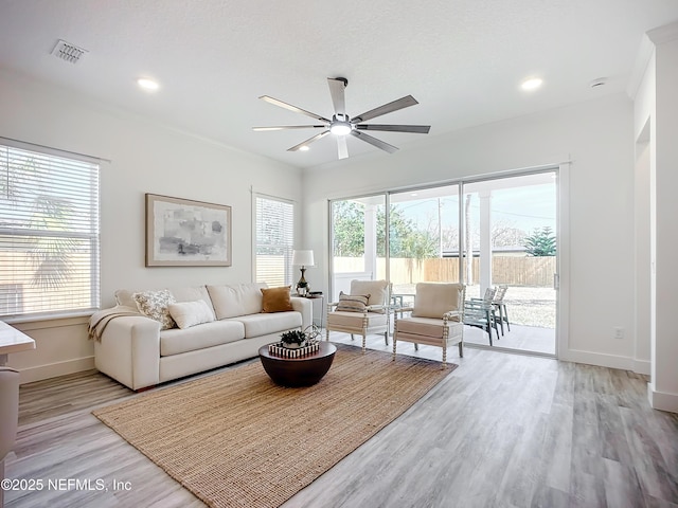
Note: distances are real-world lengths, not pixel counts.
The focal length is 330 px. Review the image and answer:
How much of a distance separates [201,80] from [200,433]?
308 cm

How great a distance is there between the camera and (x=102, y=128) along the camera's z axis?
3.73 m

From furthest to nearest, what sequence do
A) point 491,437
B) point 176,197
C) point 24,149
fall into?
1. point 176,197
2. point 24,149
3. point 491,437

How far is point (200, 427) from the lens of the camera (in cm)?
234

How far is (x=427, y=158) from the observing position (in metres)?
4.98

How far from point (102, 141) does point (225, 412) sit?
3.26 meters

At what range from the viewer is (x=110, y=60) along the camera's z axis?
291cm

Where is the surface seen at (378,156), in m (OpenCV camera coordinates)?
(0.65, -1.60, 5.46)

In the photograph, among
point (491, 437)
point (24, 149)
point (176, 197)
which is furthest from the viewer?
point (176, 197)

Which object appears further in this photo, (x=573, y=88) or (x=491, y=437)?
(x=573, y=88)

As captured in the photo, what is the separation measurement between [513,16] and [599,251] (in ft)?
8.86

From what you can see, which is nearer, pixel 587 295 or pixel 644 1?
pixel 644 1

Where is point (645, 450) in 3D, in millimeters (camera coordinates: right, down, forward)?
(1887, 1209, 2061)

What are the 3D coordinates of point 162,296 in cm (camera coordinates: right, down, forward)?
(-195, 47, 370)

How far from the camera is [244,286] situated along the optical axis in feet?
15.7

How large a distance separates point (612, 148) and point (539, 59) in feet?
5.03

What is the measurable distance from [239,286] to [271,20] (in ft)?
10.8

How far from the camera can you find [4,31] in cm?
254

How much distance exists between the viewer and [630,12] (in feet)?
7.82

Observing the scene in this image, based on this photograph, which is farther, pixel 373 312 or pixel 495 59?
pixel 373 312

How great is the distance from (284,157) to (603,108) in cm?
431

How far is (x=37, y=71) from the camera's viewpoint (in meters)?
3.10

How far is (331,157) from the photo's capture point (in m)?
5.69
